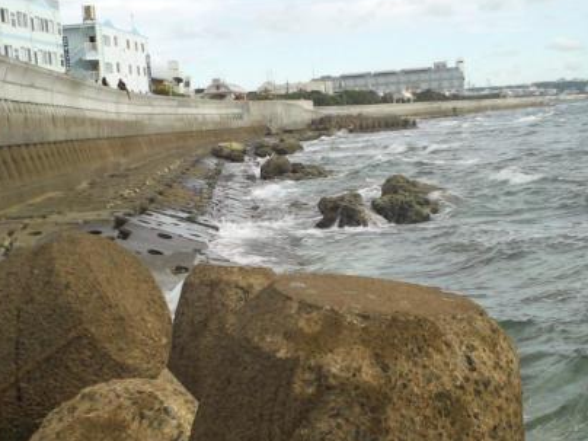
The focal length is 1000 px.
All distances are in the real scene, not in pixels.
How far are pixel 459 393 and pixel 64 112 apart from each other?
23.9 meters

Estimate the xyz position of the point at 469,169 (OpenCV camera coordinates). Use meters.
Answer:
(5.36, -1.55, 30.84)

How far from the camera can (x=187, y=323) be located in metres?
3.86

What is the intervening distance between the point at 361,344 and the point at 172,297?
6.64m

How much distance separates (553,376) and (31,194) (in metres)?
9.35

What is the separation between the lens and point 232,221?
18.5 m

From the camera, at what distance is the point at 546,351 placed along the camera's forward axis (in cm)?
845

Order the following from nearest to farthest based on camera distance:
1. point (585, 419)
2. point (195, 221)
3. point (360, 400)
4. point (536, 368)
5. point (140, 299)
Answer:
1. point (360, 400)
2. point (140, 299)
3. point (585, 419)
4. point (536, 368)
5. point (195, 221)

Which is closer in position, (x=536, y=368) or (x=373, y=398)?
(x=373, y=398)

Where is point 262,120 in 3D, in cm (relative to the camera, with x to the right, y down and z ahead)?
(-207, -658, 6585)

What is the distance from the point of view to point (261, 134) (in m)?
61.9

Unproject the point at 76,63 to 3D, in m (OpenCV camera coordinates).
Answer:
(-16.98, -12.25, 77.97)

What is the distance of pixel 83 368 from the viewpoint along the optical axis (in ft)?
9.41

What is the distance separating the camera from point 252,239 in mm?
15871

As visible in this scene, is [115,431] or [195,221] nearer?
[115,431]

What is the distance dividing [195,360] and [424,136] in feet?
190

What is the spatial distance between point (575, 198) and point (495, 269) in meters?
8.00

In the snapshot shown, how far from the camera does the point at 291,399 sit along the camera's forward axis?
2056mm

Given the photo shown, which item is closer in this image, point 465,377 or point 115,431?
point 465,377

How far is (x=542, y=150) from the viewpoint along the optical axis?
3691 centimetres

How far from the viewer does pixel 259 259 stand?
44.1ft

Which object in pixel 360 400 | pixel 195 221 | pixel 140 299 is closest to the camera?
pixel 360 400

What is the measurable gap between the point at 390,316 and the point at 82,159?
19.6 m
